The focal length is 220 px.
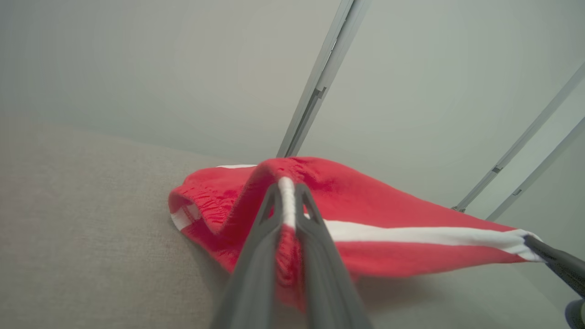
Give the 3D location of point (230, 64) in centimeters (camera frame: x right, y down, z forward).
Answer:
(-15.3, -23.7, 55.2)

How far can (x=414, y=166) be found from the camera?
3.071 feet

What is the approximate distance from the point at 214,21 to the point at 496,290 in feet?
2.494

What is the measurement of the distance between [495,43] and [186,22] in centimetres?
92.5

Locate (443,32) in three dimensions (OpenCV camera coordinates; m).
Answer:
(0.444, -0.378, 0.648)

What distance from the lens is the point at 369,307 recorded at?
8.91 inches

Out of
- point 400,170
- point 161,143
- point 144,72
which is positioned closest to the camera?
point 144,72

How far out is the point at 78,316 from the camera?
0.132 m

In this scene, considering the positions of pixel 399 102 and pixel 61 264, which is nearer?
pixel 61 264

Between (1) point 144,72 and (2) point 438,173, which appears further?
(2) point 438,173

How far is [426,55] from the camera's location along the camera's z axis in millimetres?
676

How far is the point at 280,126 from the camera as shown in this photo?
26.90 inches

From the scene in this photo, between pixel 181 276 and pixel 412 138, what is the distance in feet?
2.866

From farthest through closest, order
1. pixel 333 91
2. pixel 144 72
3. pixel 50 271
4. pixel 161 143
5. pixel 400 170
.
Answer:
pixel 400 170 > pixel 333 91 > pixel 161 143 > pixel 144 72 > pixel 50 271

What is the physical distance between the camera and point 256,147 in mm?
699

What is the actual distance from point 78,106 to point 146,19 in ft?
0.849

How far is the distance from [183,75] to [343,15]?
1.395ft

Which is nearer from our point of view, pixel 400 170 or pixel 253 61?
pixel 253 61

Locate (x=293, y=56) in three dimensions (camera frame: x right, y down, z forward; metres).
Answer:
(0.001, -0.271, 0.585)

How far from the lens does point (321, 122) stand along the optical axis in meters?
0.720

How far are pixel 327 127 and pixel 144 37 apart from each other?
1.748 ft

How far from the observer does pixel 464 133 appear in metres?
0.901

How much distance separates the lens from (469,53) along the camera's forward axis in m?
0.705
